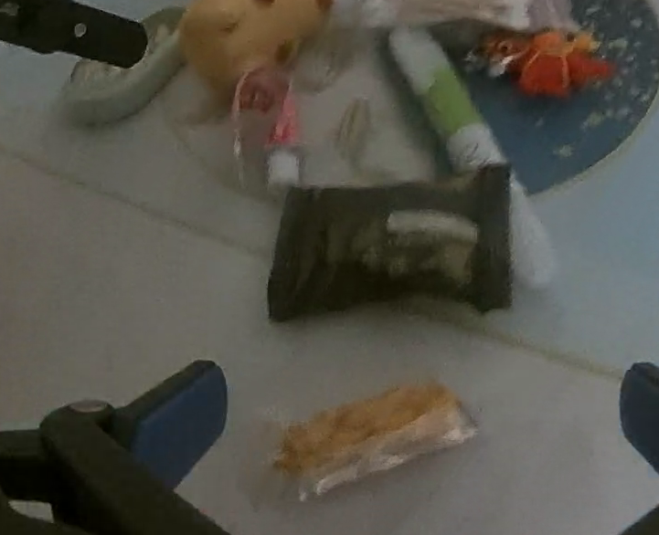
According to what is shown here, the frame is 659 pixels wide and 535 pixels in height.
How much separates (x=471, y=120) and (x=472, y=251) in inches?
2.51

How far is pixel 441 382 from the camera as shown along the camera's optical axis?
0.20m

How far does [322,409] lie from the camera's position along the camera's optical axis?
8.31 inches

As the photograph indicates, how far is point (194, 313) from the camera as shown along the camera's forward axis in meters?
0.24

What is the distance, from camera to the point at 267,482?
20.1 cm

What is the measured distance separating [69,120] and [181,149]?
73 millimetres

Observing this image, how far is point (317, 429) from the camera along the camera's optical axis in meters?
0.20

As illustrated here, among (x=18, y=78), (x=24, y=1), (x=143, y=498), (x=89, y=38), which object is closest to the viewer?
(x=143, y=498)

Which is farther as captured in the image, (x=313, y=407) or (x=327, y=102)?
(x=327, y=102)

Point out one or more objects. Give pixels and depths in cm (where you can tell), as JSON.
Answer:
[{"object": "clear-wrapped snack", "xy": [374, 438]}, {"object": "green-and-white tube", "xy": [447, 100], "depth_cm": 25.0}, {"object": "plush", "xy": [260, 18], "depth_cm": 26.7}, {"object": "dark packet", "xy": [392, 251], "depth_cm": 20.9}, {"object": "orange toy", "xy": [557, 64], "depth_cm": 26.0}]

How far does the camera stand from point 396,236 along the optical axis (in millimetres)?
209

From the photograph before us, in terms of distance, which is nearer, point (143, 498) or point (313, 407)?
point (143, 498)

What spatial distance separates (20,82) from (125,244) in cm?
14.9

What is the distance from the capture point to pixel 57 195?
0.28 meters

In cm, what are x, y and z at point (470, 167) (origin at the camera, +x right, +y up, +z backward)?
(4.9, 3.5, -23.4)

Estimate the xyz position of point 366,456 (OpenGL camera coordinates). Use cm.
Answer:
(1.0, -5.4, -19.1)

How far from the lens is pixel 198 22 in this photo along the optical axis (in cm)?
26.5

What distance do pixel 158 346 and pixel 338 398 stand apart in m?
0.07
